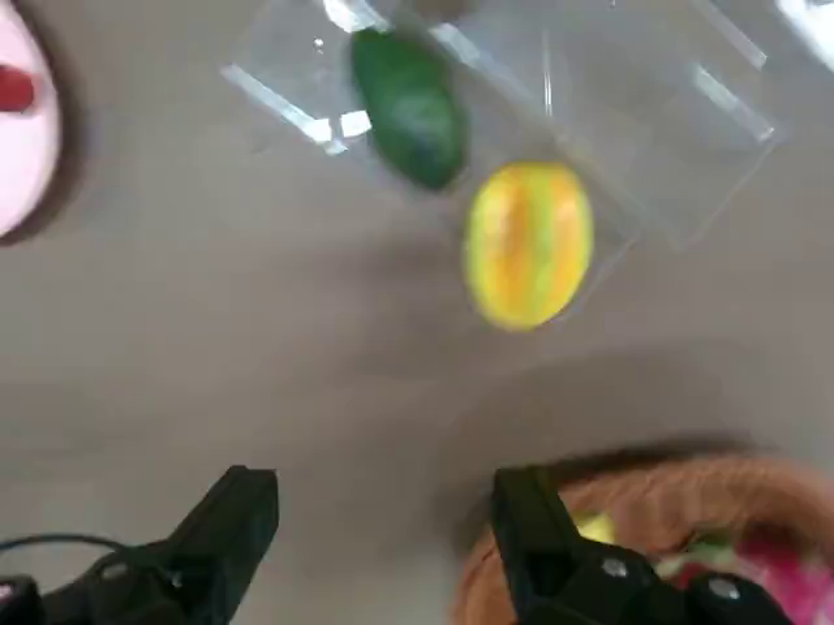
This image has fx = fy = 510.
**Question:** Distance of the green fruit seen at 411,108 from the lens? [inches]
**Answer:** The camera is 10.8 in from the green fruit seen at 411,108.

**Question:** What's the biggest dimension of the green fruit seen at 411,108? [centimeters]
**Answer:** It's 9.1 cm long.

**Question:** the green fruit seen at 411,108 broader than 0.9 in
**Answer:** yes

